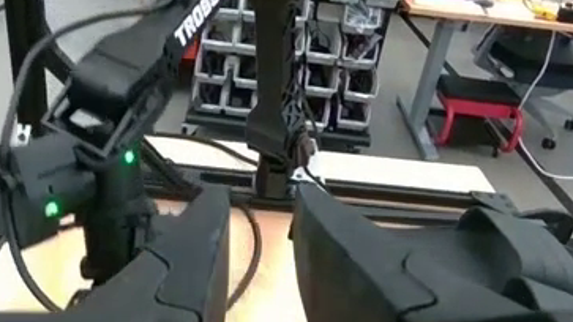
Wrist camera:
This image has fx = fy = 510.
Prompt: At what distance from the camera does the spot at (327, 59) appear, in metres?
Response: 2.36 m

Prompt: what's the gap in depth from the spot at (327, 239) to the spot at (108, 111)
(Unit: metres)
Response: 0.31 m

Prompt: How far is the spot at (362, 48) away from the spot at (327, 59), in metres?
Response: 0.16 m

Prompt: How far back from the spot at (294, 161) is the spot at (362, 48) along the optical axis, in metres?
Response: 1.57 m

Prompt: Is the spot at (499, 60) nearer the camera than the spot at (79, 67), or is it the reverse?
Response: the spot at (79, 67)

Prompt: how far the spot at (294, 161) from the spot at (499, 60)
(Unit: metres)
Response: 2.43 m

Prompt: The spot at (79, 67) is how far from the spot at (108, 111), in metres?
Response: 0.05 m

